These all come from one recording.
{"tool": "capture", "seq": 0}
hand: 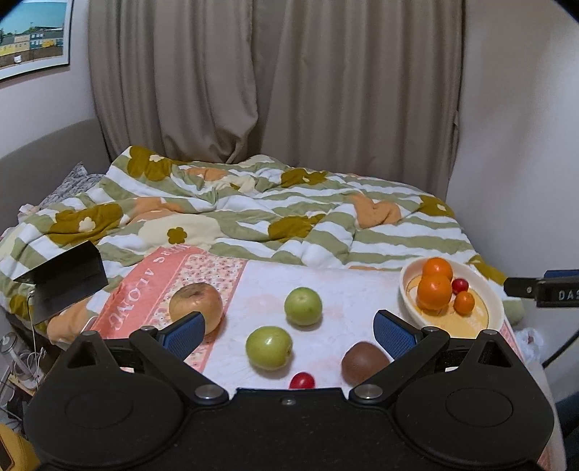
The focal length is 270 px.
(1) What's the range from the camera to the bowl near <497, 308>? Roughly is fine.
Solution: 345 mm.
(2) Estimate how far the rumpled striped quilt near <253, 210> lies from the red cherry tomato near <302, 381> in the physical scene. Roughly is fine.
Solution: 768 mm.
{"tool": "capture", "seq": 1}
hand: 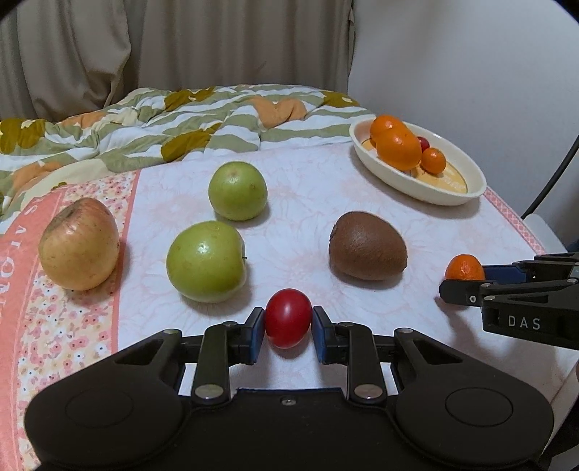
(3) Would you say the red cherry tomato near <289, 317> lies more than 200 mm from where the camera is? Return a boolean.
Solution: False
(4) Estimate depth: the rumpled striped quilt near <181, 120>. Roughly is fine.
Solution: 773 mm.
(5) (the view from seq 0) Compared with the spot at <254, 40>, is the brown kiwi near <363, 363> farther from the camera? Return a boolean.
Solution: False
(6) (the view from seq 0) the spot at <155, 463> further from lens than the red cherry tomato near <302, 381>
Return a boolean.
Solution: False
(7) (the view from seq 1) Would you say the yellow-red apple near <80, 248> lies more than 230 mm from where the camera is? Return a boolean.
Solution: False
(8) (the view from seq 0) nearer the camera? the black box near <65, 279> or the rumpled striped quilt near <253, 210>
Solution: The black box.
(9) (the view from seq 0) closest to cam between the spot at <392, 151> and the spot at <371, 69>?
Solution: The spot at <371, 69>.
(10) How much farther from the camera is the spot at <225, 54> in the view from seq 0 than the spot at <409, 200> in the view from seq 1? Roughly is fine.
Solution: 764 mm.
